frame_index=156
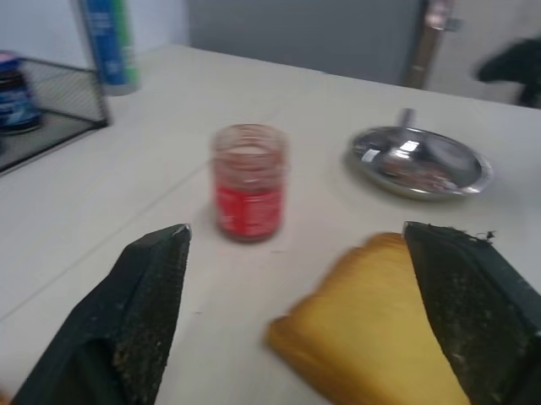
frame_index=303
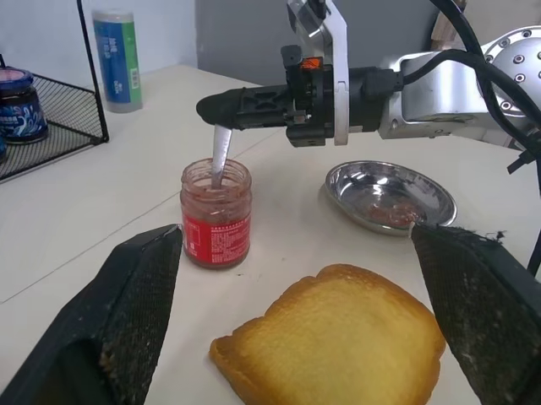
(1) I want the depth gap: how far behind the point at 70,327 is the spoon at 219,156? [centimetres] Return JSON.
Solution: {"result_cm": 20.7}
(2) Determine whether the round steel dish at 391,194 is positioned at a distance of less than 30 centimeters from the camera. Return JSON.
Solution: {"result": false}
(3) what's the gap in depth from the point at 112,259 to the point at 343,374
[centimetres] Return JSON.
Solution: {"result_cm": 12.0}
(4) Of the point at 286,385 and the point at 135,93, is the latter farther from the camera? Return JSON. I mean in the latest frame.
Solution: {"result": true}
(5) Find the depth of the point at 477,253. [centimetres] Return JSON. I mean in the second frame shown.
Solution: {"result_cm": 7.1}
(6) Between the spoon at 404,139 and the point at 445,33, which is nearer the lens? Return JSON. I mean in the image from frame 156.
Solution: {"result": "spoon at 404,139"}
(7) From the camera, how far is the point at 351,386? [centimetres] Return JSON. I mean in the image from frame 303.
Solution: {"result_cm": 18.6}
